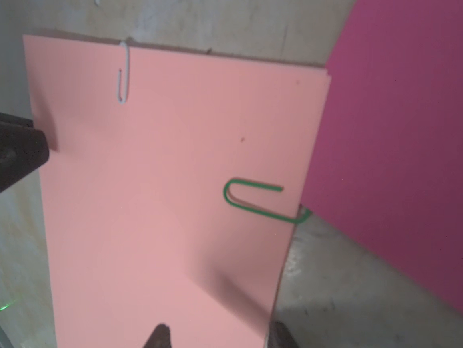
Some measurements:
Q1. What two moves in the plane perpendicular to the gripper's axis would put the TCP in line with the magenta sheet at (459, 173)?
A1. The move is 0.052m to the right and 0.062m up.

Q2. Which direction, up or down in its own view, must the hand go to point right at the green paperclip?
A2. Nudge it up.

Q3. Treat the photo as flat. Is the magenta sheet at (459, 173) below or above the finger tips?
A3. In the photo, the magenta sheet at (459, 173) is above the finger tips.

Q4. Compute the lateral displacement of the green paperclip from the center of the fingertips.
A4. That's 0.024m to the right.

